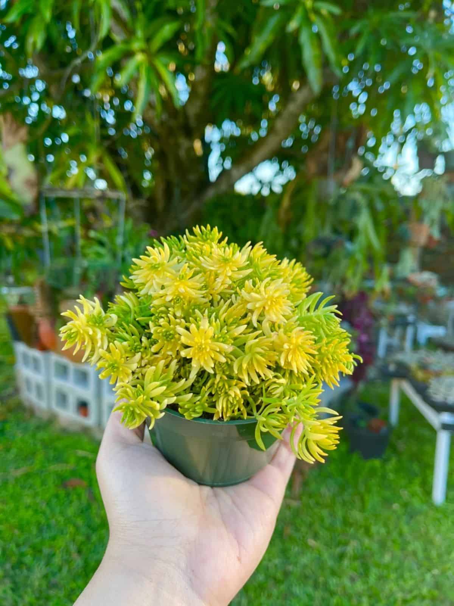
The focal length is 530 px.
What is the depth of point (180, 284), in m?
0.365
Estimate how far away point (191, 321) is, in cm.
37.0
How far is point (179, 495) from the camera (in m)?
0.415
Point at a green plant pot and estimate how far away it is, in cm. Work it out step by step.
Position in the image: (212, 448)
Endpoints: (151, 436), (270, 459)
Span in pixels = √((270 − 151)² + (459 − 436)²) = 121 px
Real span ≈ 9.5 cm
Distance = focal length × real span ÷ span in pixels = 530 × 9.5 ÷ 121 = 41.6 cm
